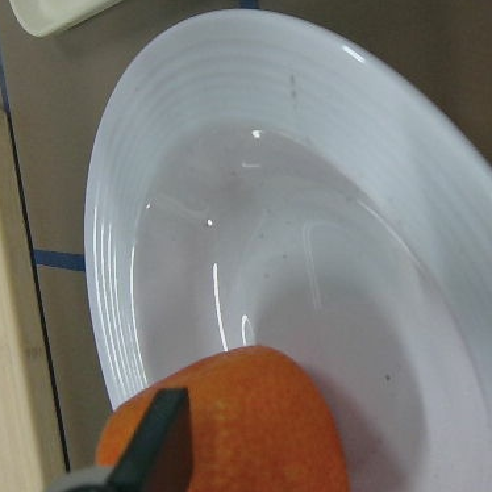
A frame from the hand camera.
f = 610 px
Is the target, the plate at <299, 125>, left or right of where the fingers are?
Left
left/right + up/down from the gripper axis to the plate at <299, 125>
Left 19 mm, then up 71 mm
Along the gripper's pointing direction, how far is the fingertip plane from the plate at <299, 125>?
6 mm
